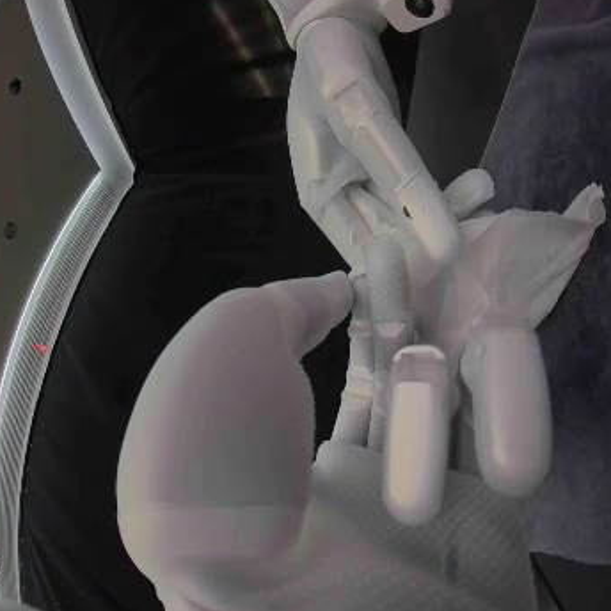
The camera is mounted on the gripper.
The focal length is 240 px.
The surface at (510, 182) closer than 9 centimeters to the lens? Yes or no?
No
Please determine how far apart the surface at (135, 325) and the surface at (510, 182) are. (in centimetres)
103.7 centimeters
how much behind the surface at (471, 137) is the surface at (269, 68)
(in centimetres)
60.7 centimeters
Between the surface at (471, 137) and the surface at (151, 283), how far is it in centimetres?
102.8 centimeters
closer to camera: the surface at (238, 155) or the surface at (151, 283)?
The surface at (151, 283)
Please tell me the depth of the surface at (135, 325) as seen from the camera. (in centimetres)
77.6 centimeters
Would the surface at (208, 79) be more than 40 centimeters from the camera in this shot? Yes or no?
Yes
